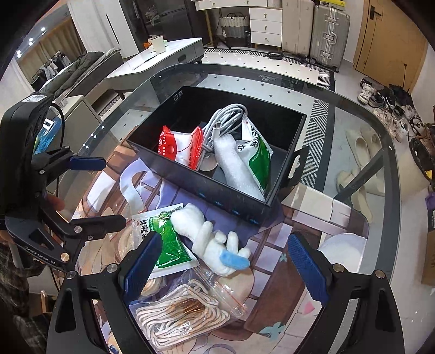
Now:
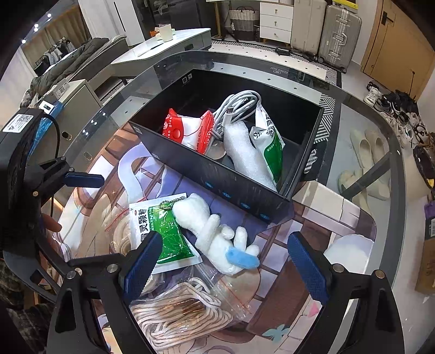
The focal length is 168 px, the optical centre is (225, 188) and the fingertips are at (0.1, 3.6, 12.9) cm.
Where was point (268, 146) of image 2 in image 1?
[252, 157]
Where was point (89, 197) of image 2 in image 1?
[94, 211]
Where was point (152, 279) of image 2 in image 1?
[154, 283]
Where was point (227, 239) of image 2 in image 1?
[220, 243]
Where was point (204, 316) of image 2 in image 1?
[202, 315]
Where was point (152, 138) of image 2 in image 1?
[148, 155]
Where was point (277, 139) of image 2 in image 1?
[263, 149]
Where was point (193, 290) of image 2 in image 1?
[192, 291]
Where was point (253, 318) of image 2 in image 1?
[249, 316]
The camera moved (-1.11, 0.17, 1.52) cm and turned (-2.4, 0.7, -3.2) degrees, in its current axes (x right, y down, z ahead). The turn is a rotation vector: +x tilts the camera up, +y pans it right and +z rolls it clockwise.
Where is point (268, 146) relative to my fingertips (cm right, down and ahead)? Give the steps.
Same point in image 1: (252, 157)
Lens distortion: too large to triangulate
Depth ≈ 13.6 cm
Right of the camera ≈ 3.6 cm
Down from the camera ≈ -3.6 cm
From the fingertips = (right, down, depth) - fingertips = (3.6, -3.6, 13.6) - (0.1, 3.6, 12.9) = (3.5, -7.2, 0.7) cm
Would the fingertips close on that exact spot? no
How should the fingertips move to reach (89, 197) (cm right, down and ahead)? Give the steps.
Same point in image 1: (94, 211)
Lens distortion: too large to triangulate
Depth ≈ 19.3 cm
Right of the camera ≈ -20.9 cm
Down from the camera ≈ 1.4 cm
From the fingertips = (right, down, depth) - fingertips = (-20.9, 1.4, 19.3) - (0.1, 3.6, 12.9) = (-21.0, -2.2, 6.4) cm
Would the fingertips close on that exact spot? no
